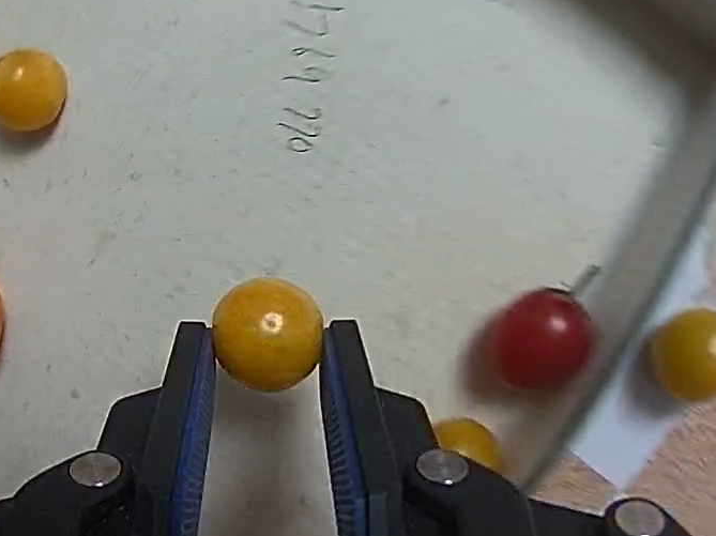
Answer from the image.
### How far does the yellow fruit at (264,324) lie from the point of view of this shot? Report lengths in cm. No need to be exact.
About 12 centimeters

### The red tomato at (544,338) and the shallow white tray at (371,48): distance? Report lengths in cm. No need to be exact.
About 8 centimeters

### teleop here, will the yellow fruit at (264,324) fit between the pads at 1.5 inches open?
Yes

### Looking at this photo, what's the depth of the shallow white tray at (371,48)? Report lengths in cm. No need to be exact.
About 16 centimeters

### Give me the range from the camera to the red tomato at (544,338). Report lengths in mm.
About 128 millimeters

